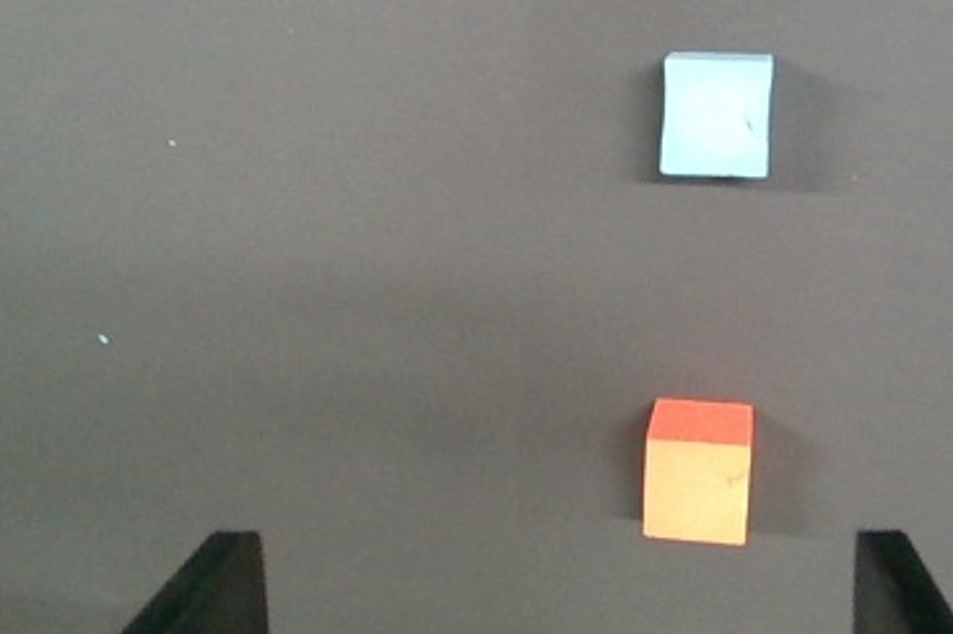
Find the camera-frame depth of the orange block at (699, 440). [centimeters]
Around 58.6 cm.

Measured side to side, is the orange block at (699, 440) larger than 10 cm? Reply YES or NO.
NO.

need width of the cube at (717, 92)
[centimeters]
My estimate is 5.7 cm.

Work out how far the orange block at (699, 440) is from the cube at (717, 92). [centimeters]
That's roughly 20.2 cm.

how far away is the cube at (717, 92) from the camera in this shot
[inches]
I'd estimate 21.7 in.

